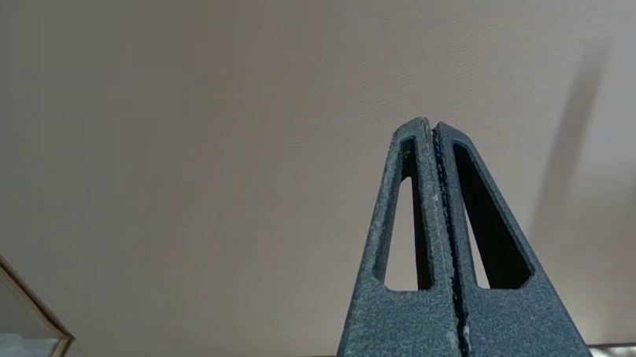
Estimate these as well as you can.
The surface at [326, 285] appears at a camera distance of 72.2 centimeters.
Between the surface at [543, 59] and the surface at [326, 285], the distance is 42.4 centimeters.
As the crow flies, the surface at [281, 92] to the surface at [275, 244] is 23.3 centimeters.
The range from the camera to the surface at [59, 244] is 70.7 centimeters.
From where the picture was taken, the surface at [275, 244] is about 66.8 centimeters away.
